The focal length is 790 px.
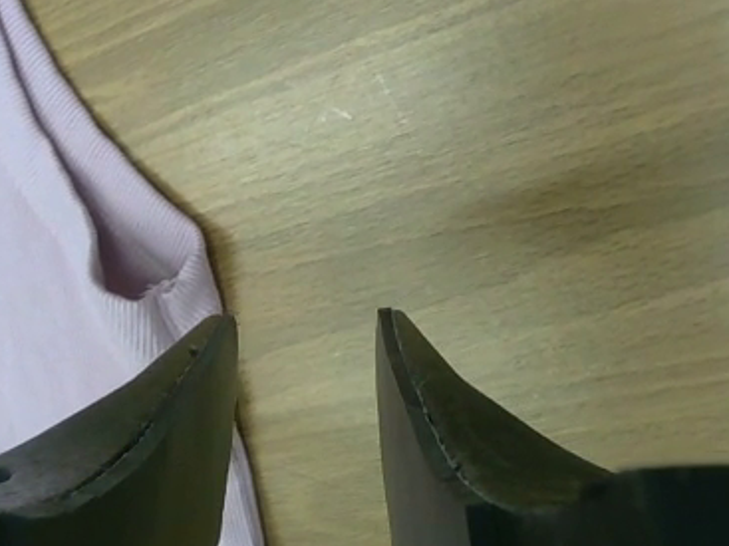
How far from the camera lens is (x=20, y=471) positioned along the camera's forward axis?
7.4 centimetres

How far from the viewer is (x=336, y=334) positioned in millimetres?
225

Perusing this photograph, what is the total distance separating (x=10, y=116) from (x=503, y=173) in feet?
0.512

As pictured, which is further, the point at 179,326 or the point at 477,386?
the point at 179,326

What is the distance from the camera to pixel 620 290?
0.194m

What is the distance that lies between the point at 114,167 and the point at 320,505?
4.75 inches

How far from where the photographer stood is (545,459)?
8.0 cm

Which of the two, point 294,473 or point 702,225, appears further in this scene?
point 294,473

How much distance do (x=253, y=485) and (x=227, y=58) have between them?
13.2 centimetres

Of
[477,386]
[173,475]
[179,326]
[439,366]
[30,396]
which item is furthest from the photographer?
[30,396]

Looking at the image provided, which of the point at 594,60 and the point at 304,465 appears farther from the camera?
the point at 304,465

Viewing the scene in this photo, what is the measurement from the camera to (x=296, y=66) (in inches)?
8.08

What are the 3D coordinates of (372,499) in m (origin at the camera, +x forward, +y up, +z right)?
(0.237, -0.067, 0.002)

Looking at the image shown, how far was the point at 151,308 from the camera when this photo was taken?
244mm

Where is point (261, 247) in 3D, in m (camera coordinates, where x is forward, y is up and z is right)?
(0.225, 0.008, -0.030)

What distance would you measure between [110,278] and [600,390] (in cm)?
14.9

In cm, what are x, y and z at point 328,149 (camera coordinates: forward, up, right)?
(20.9, 3.3, -1.0)

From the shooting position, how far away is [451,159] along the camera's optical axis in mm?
199

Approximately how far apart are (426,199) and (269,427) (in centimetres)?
8.9

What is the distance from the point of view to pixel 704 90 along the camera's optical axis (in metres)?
0.174

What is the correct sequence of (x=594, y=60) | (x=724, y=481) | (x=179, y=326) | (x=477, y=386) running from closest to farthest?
1. (x=724, y=481)
2. (x=594, y=60)
3. (x=477, y=386)
4. (x=179, y=326)

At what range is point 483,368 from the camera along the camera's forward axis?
212mm

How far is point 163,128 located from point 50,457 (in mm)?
160
